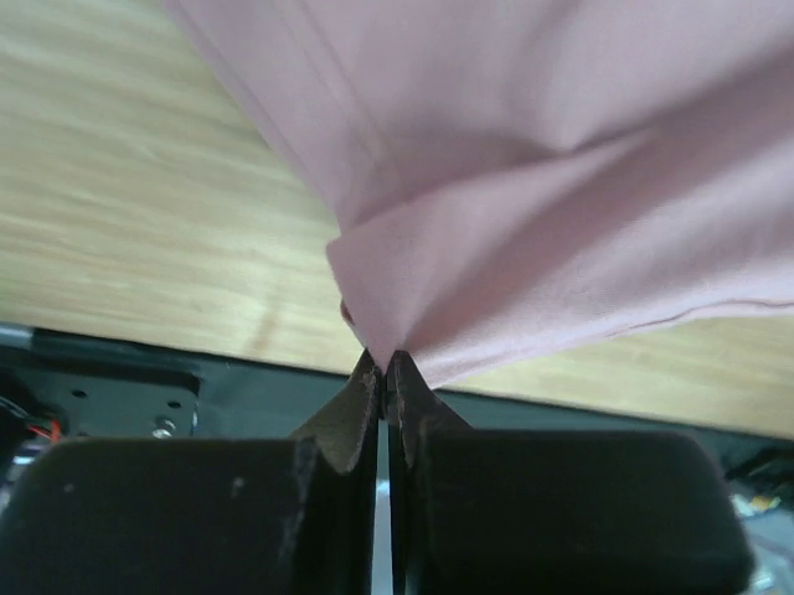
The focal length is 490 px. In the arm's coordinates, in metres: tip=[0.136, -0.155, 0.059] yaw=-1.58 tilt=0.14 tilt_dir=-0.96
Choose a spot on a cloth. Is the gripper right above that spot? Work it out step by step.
Cloth: pixel (550, 176)
Spot straight below the gripper: (372, 251)
Gap right in the image ≈ 0.056 m
Gap up in the image ≈ 0.039 m
Image right, in the arm's axes = (cos(yaw), sin(yaw)) = (cos(-1.58), sin(-1.58)) = (-0.009, -1.000)
Image up, in the arm's axes = (-sin(yaw), cos(yaw)) = (1.000, -0.009)
Move = gap right * image right + gap up * image up = 0.056 * (-0.009, -1.000) + 0.039 * (1.000, -0.009) = (0.038, -0.056) m
Target = tip + move = (0.136, -0.155) + (0.038, -0.056) = (0.174, -0.211) m
Distance to move = sqrt(0.038^2 + (-0.056)^2) = 0.068 m
Lined up (within 0.02 m)? 0.068 >= 0.02, so no
